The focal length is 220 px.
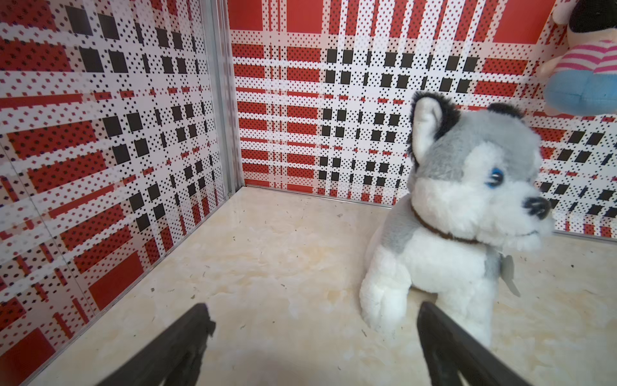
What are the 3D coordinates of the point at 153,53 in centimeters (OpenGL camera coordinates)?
(-23.2, 19.0, -31.9)

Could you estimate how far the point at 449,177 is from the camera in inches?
7.00

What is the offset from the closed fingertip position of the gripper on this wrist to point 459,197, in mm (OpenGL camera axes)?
(121, 45, -81)

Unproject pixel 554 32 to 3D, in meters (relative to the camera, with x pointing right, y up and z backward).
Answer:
(0.391, 0.238, -0.345)

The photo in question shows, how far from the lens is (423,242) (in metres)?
0.216

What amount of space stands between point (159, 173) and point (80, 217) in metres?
0.117

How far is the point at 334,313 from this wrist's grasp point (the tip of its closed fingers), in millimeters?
184

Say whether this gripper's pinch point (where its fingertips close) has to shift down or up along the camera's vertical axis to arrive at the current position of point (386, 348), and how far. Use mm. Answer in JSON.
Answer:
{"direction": "down", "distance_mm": 104}

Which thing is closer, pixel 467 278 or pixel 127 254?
pixel 467 278

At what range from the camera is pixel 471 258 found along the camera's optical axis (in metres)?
0.204

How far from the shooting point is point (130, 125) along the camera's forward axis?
299 millimetres

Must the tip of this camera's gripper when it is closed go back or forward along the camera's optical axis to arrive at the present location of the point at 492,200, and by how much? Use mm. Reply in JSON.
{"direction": "forward", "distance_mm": 74}

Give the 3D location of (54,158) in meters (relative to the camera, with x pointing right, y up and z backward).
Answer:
(-0.270, 0.031, -0.227)

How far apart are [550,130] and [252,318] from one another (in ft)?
1.964

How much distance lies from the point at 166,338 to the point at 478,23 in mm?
532

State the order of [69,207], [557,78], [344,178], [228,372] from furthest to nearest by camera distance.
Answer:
1. [344,178]
2. [557,78]
3. [69,207]
4. [228,372]

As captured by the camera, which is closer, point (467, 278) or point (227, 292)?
point (467, 278)

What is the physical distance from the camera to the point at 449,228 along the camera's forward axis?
188mm

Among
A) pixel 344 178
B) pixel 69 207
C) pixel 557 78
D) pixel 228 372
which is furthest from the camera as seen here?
pixel 344 178

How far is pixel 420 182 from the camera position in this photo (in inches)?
7.66

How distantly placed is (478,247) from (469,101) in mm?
326

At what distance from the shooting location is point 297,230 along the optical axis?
1.302 feet

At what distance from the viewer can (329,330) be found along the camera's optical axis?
0.238 m

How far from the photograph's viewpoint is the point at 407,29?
38.0 cm

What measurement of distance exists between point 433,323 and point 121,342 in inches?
11.69

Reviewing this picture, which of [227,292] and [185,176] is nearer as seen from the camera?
[227,292]

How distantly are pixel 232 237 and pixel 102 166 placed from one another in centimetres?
19.2
